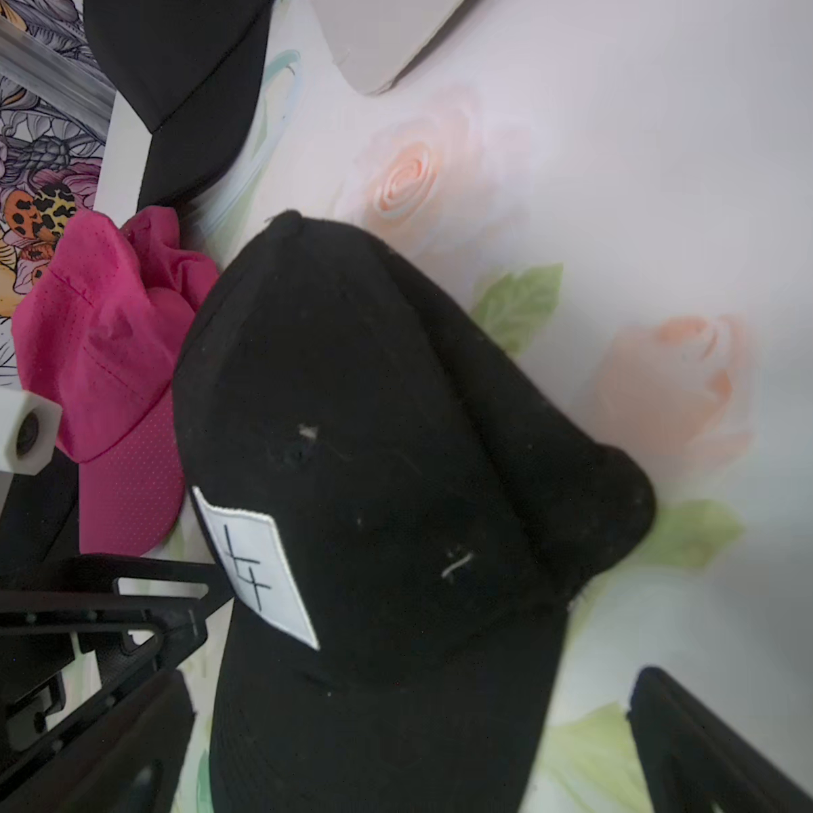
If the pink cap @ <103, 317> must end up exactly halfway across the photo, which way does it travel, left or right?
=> right
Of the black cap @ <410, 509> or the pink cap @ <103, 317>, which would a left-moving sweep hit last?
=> the pink cap
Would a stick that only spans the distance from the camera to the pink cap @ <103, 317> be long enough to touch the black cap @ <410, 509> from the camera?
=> yes
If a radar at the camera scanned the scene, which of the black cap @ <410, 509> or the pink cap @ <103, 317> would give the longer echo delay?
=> the pink cap
